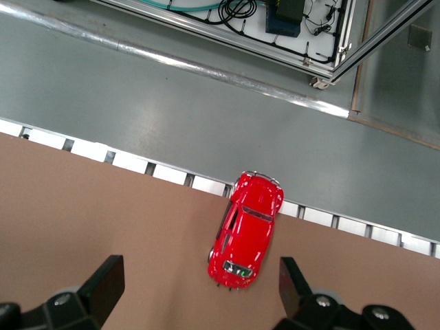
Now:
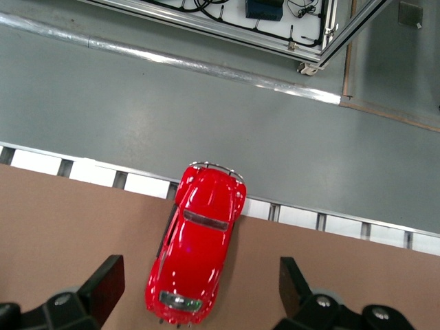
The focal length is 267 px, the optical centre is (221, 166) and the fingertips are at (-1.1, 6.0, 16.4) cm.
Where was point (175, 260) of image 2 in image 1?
[235, 240]
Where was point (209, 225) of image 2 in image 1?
[259, 218]
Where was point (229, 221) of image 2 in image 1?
[272, 216]
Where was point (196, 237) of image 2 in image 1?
[250, 225]
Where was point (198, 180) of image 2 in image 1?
[250, 184]
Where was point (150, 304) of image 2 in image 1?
[213, 271]
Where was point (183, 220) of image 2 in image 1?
[241, 212]
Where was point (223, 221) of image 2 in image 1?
[269, 215]
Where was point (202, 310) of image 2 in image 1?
[249, 278]
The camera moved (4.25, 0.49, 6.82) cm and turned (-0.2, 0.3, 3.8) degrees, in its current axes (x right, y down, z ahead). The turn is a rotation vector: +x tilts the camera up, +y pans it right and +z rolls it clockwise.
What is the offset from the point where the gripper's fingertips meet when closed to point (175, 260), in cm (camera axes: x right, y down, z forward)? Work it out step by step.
Match in image 1: (235, 240)
Lens distortion: small
With the camera's turn undone = (235, 240) rotated by (0.2, -0.3, -3.8) degrees = (238, 238)
Parallax in x = 238 - 175 = 63 px
Pixels from centre = 238 - 221 = 17 px
Depth = (focal length * move right - pixels from centre * move ahead) / parallax = (267 * 4.25 - 17 * 6.82) / 63 = (1134.75 - 115.94) / 63 = 1018.81 / 63 = 16.2 cm
Right of the camera = (x - centre x) * depth / focal length = (175 - 221) * 16.2 / 267 = -2.8 cm
Down from the camera = (y - centre y) * depth / focal length = (260 - 166) * 16.2 / 267 = 5.7 cm
Offset = (right, down, depth) - fingertips = (-2.8, 5.7, 16.2) - (-1.1, 6.0, 16.4) = (-1.7, -0.3, -0.2) cm
Is that point where the fingertips would close? yes
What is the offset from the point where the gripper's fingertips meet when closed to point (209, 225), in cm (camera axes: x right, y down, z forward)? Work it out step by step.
Match in image 1: (259, 218)
Lens distortion: small
With the camera's turn undone = (259, 218) rotated by (0.2, -0.3, -3.8) degrees = (261, 214)
Parallax in x = 261 - 209 = 52 px
Pixels from centre = 261 - 221 = 40 px
Depth = (focal length * move right - pixels from centre * move ahead) / parallax = (267 * 4.25 - 40 * 6.82) / 52 = (1134.75 - 272.8) / 52 = 861.95 / 52 = 16.6 cm
Right of the camera = (x - centre x) * depth / focal length = (209 - 221) * 16.6 / 267 = -0.7 cm
Down from the camera = (y - centre y) * depth / focal length = (225 - 166) * 16.6 / 267 = 3.7 cm
Offset = (right, down, depth) - fingertips = (-0.7, 3.7, 16.6) - (-1.1, 6.0, 16.4) = (0.4, -2.3, 0.2) cm
Is that point where the fingertips would close? no
